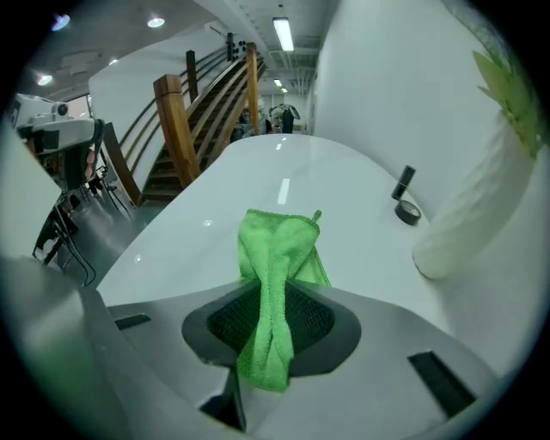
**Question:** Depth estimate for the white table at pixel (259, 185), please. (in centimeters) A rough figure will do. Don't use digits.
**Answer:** Twenty-six centimetres.

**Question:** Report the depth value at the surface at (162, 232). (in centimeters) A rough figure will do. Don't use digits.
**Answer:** Seventeen centimetres.

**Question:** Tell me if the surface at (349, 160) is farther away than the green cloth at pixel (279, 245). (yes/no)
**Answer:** Yes.

